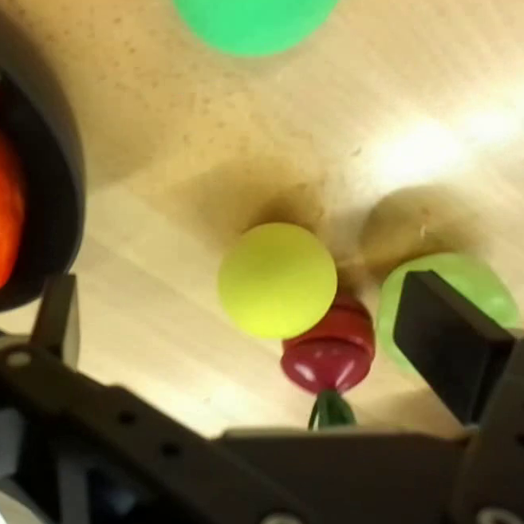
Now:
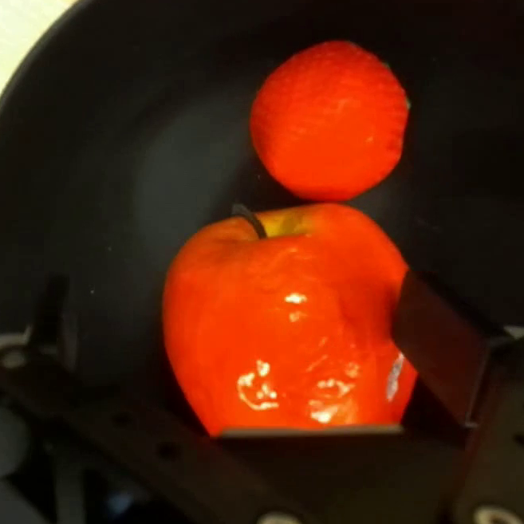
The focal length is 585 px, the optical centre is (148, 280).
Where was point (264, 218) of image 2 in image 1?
out of view
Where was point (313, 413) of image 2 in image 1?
out of view
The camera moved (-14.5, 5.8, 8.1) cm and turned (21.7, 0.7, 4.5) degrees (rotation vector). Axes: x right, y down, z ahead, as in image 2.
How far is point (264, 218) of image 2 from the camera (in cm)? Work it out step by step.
Match in image 1: out of view, so can't triangulate
Depth by eye ~ 18.2 cm
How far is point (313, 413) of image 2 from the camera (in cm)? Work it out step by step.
Match in image 1: out of view, so can't triangulate
Depth by eye ~ 15.3 cm
